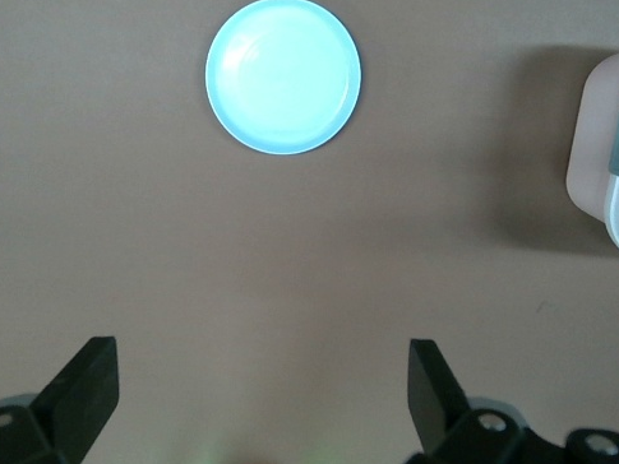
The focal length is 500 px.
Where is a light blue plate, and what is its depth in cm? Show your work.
Pixel: (282, 73)
Endpoints: (206, 75), (360, 75)
Size in pixels = 360 - 206 = 154 px
Actual size ≈ 18.6 cm
Depth = focal length · actual size / size in pixels = 500 · 18.6 / 154 = 60.4 cm
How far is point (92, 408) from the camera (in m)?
0.133
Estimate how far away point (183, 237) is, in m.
0.651
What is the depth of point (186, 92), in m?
0.616
